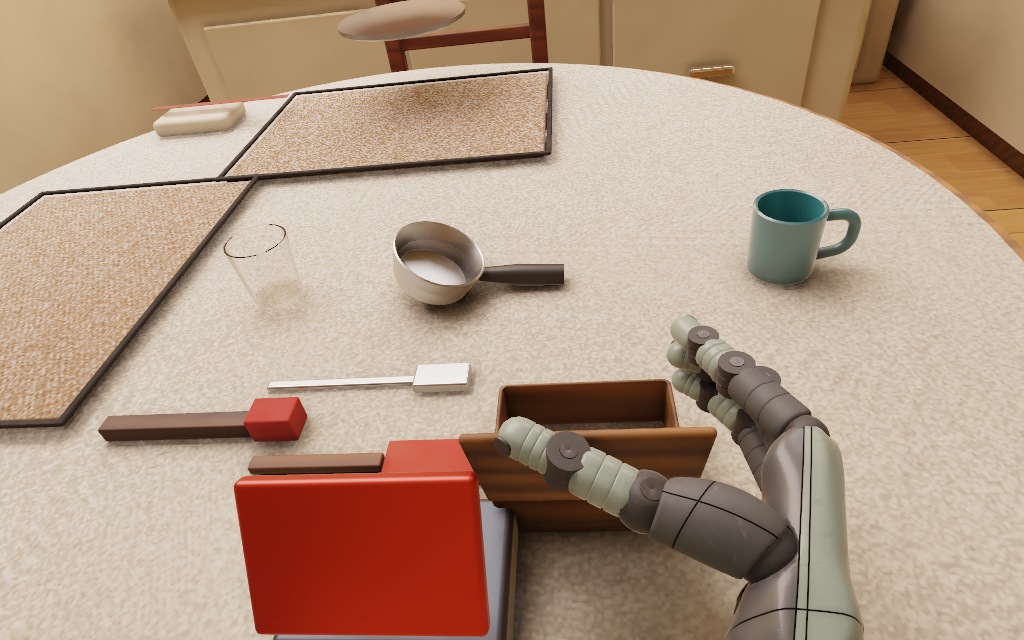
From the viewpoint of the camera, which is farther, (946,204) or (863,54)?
(863,54)

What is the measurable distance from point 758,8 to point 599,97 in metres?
1.181

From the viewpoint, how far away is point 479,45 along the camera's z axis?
6.486ft

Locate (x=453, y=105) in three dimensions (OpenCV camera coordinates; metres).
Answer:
(-0.100, -0.365, 1.043)

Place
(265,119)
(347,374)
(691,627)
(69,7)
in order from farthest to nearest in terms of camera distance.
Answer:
1. (69,7)
2. (265,119)
3. (347,374)
4. (691,627)

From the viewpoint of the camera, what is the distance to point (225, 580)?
16.70 inches

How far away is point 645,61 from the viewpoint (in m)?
1.980

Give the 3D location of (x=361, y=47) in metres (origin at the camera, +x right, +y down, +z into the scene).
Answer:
(-0.492, -0.890, 2.002)

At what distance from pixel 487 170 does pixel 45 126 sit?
2.468 meters

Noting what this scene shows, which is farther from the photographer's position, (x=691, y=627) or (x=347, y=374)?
(x=347, y=374)

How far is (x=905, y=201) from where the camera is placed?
0.686m

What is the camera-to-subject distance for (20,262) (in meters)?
0.788

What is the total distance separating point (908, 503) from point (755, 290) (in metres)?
0.242

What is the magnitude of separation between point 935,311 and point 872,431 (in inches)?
6.61

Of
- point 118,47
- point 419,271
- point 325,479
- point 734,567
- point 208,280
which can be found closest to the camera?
point 734,567

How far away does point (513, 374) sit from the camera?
1.793ft

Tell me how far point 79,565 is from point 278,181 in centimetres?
60.7

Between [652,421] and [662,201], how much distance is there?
34.9cm

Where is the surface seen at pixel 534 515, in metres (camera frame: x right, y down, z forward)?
(0.015, 0.132, 0.412)

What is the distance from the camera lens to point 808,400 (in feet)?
1.597

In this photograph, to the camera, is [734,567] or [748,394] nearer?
[734,567]

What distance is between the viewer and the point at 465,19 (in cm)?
192.9

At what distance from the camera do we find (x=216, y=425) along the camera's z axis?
0.518 m
